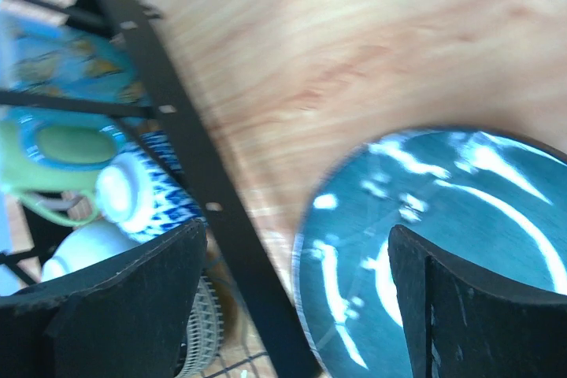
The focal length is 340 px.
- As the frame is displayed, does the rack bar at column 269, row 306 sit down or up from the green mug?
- down
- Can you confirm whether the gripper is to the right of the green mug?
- yes
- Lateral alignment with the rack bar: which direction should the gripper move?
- left
